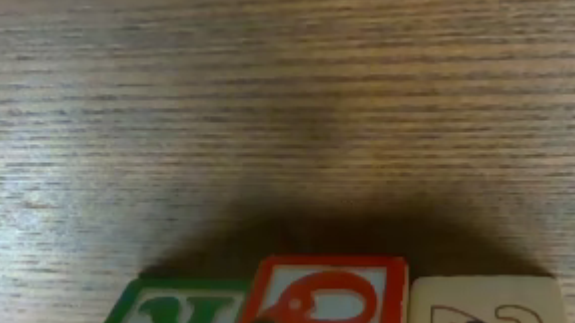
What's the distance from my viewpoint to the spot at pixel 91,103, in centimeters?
13.0 centimetres from the camera.

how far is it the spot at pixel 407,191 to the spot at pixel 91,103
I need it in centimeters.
It's about 6.3 centimetres.

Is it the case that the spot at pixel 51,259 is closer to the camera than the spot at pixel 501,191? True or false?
False

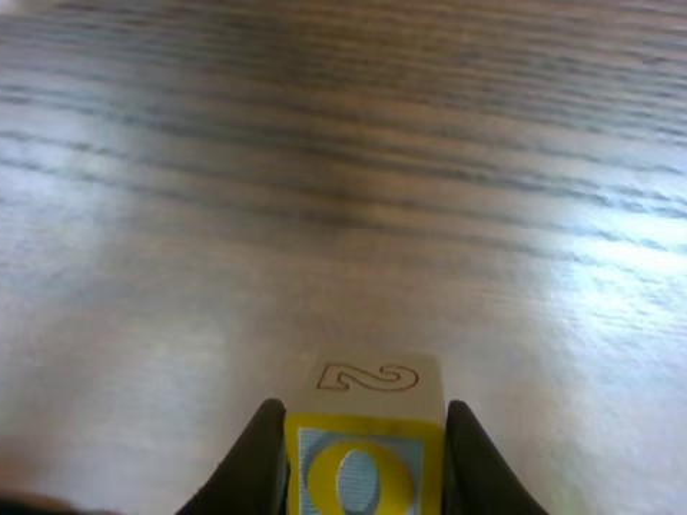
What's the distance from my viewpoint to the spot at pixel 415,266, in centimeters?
13.4 centimetres from the camera.

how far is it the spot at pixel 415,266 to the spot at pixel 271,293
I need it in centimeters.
It's about 4.9 centimetres.

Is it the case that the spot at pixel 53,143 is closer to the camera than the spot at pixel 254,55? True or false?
False

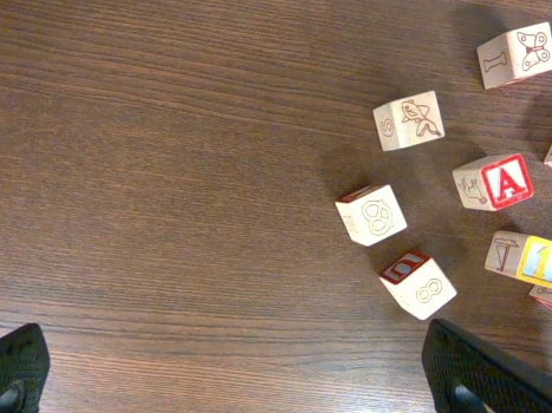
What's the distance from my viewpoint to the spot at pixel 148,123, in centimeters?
25.7 centimetres from the camera.

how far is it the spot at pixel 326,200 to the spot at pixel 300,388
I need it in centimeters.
It's about 13.9 centimetres.

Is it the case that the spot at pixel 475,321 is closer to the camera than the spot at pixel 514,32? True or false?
False

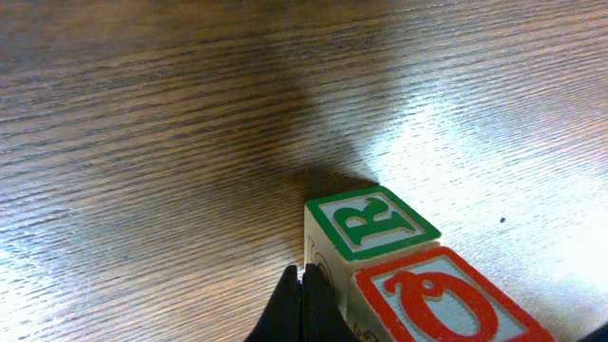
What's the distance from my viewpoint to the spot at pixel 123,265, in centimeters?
8.5 centimetres from the camera.

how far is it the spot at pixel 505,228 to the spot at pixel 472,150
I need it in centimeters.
It's about 6.0 centimetres.

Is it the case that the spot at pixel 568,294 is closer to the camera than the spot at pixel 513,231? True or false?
False

